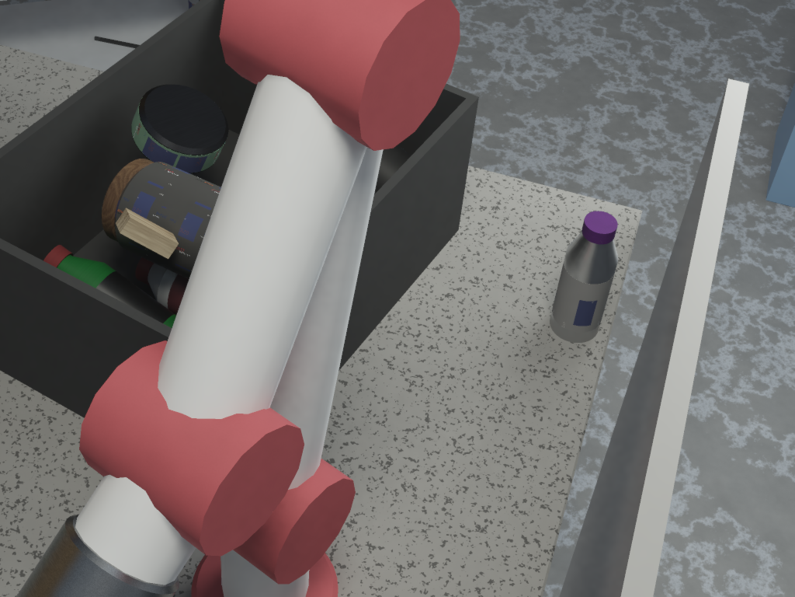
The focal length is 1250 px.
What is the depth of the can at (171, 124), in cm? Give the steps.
Real size ~ 8.3 cm
Endpoints: (136, 112), (224, 142)
Size in pixels = sqrt((224 - 136)**2 + (142 - 112)**2) = 93 px
Depth = focal length * real size / size in pixels = 1250 * 8.3 / 93 = 111.6 cm
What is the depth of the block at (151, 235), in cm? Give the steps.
Real size ~ 5.2 cm
Endpoints: (119, 218), (174, 248)
Size in pixels = sqrt((174 - 119)**2 + (248 - 218)**2) = 63 px
Depth = focal length * real size / size in pixels = 1250 * 5.2 / 63 = 103.2 cm
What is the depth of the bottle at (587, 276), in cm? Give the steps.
Real size ~ 4.6 cm
Endpoints: (561, 270), (611, 282)
Size in pixels = sqrt((611 - 561)**2 + (282 - 270)**2) = 51 px
Depth = focal length * real size / size in pixels = 1250 * 4.6 / 51 = 112.7 cm
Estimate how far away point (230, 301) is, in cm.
65.1
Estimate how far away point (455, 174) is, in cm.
120.6
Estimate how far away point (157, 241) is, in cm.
104.5
